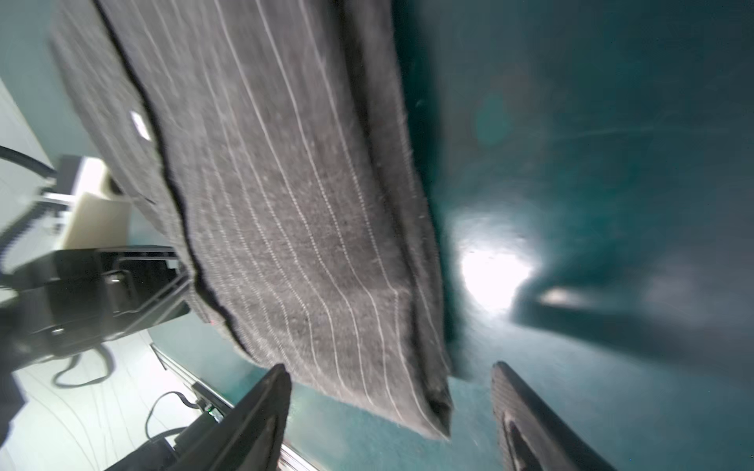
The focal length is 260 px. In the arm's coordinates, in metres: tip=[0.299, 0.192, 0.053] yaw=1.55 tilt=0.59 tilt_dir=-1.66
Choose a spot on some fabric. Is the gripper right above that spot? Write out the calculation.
Fabric: pixel (239, 103)
Spot straight below the gripper: (414, 327)
Gap right in the picture ~ -0.063 m
Gap up in the picture ~ 0.085 m
Picture right, in the arm's axes = (cos(yaw), sin(yaw)) = (cos(1.55), sin(1.55)) = (0.021, 1.000)
Picture up, in the arm's axes = (-sin(yaw), cos(yaw)) = (-1.000, 0.021)
Move = gap right * picture right + gap up * picture up = -0.063 * (0.021, 1.000) + 0.085 * (-1.000, 0.021) = (-0.086, -0.061) m
New position = tip + move = (0.299, 0.192) + (-0.086, -0.061) = (0.213, 0.131) m
Distance to move = sqrt((-0.086)**2 + (-0.061)**2) = 0.105 m
Lined up (within 0.02 m)? 0.105 >= 0.02, so no
